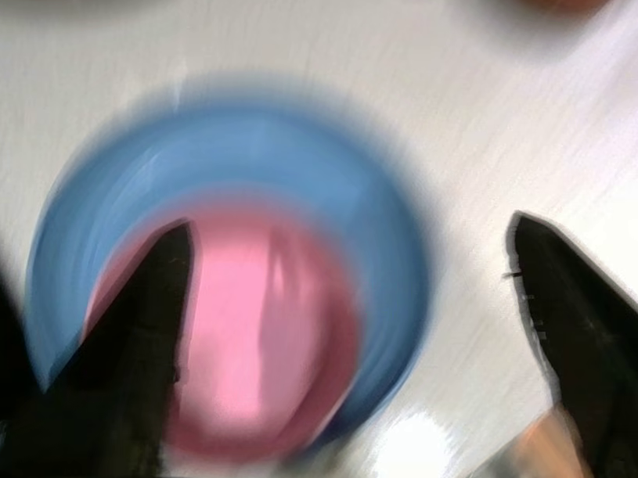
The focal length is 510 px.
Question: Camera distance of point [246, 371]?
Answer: That's 233 millimetres.

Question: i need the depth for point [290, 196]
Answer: Around 259 millimetres.

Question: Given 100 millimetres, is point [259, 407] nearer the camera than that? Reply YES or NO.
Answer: NO

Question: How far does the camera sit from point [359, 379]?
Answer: That's 233 millimetres.

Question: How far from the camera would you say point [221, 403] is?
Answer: Maybe 228 millimetres.

